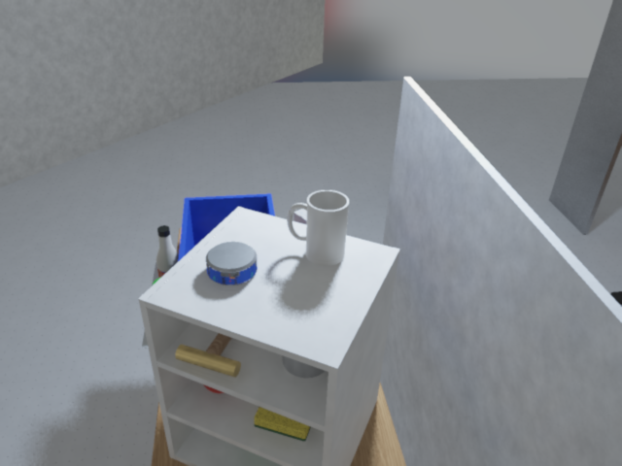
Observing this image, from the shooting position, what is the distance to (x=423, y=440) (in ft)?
5.248

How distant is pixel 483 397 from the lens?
1.171 meters

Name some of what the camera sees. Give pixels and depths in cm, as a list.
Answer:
- mug [324, 226]: 88.3 cm
- can [231, 263]: 86.8 cm

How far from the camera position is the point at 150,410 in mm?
2207

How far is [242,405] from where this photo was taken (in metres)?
1.008

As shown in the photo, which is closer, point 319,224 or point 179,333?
point 319,224

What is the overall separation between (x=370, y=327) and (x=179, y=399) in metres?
0.402

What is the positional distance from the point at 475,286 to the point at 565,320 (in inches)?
12.89

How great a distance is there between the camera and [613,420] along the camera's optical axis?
0.755m

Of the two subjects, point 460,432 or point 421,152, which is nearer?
point 460,432

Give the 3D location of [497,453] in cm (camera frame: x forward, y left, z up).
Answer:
(112.1, -39.1, -46.5)

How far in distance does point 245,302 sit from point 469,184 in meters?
0.608

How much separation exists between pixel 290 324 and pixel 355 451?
44.0 cm

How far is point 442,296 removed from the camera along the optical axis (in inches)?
54.35

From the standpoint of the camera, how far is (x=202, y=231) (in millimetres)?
1657

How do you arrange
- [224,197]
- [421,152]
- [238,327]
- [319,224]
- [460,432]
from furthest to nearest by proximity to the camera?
1. [224,197]
2. [421,152]
3. [460,432]
4. [319,224]
5. [238,327]

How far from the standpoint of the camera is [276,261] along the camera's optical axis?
3.065ft

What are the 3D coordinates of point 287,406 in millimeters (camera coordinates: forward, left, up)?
(845, 38, -275)
